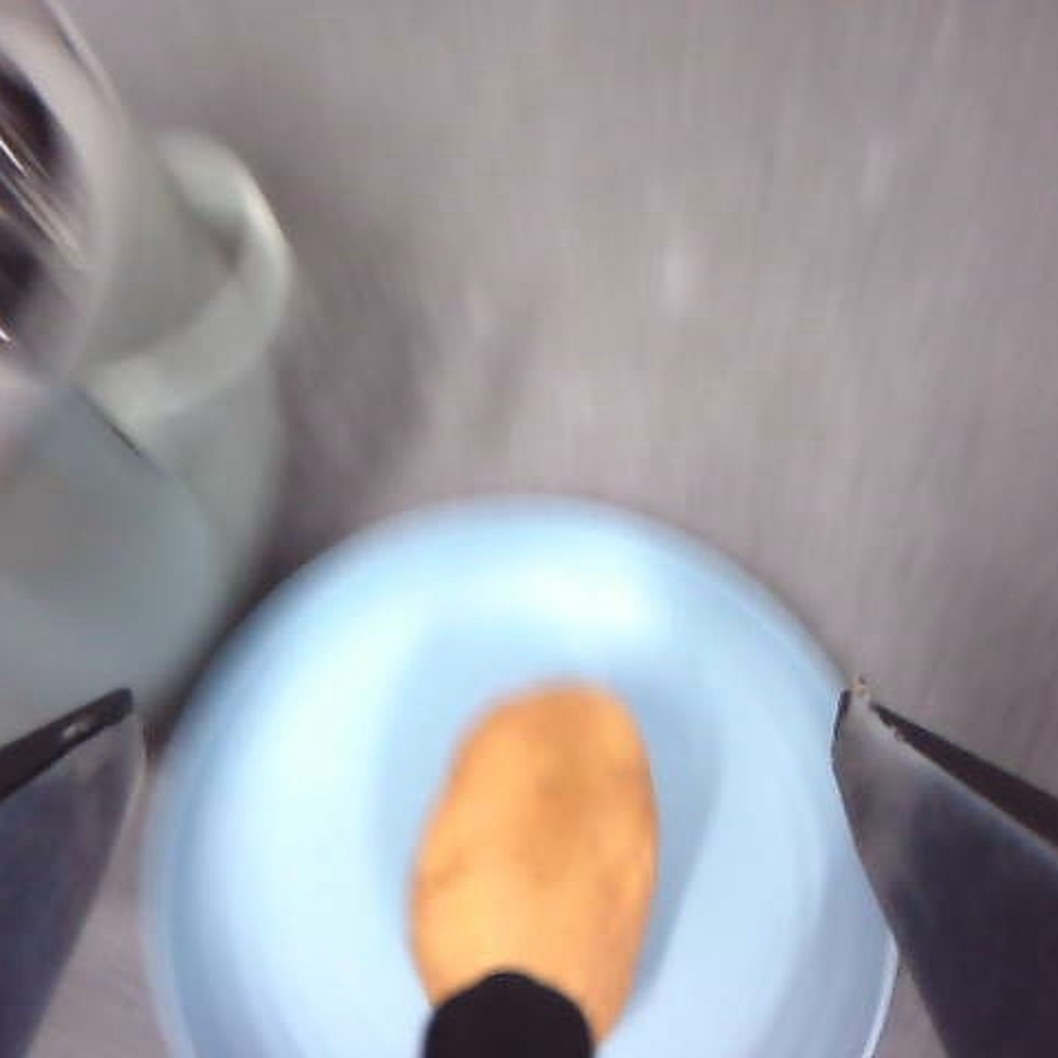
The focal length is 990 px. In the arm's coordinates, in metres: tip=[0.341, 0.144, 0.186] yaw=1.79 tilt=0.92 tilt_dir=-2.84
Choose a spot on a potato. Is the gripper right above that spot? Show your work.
Potato: pixel (534, 858)
Going straight down, the gripper lands at: (534, 891)
Error right in the picture: about -0.001 m
Error up in the picture: about 0.006 m
Picture right, in the arm's axes = (cos(yaw), sin(yaw)) = (cos(1.79), sin(1.79)) = (-0.217, 0.976)
Picture up, in the arm's axes = (-sin(yaw), cos(yaw)) = (-0.976, -0.217)
Move = error right * picture right + error up * picture up = -0.001 * (-0.217, 0.976) + 0.006 * (-0.976, -0.217) = (-0.006, -0.002) m
Target = tip + move = (0.341, 0.144) + (-0.006, -0.002) = (0.335, 0.142) m
Length of the move = sqrt((-0.006)^2 + (-0.002)^2) = 0.006 m
Lined up (within 0.02 m)? 0.006 < 0.02, so yes
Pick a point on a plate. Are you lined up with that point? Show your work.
Plate: pixel (320, 728)
Going straight down, the gripper lands at: (534, 891)
Error right in the picture: about -0.068 m
Error up in the picture: about 0.058 m
Picture right, in the arm's axes = (cos(yaw), sin(yaw)) = (cos(1.79), sin(1.79)) = (-0.217, 0.976)
Picture up, in the arm's axes = (-sin(yaw), cos(yaw)) = (-0.976, -0.217)
Move = error right * picture right + error up * picture up = -0.068 * (-0.217, 0.976) + 0.058 * (-0.976, -0.217) = (-0.042, -0.079) m
Target = tip + move = (0.341, 0.144) + (-0.042, -0.079) = (0.299, 0.065) m
Length of the move = sqrt((-0.042)^2 + (-0.079)^2) = 0.089 m
Lined up (within 0.02 m)? 0.089 >= 0.02, so no
